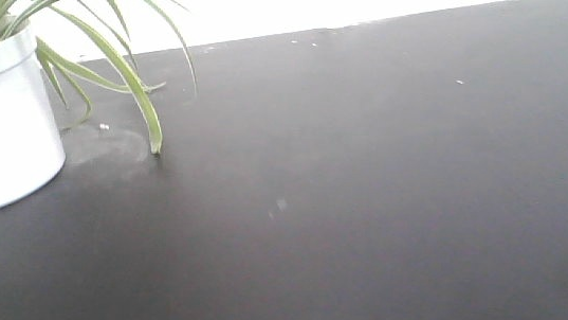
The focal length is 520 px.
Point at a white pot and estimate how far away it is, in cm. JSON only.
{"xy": [20, 143], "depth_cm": 46.0}
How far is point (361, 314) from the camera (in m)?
0.304
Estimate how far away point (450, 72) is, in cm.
58.4
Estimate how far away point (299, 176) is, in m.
0.445
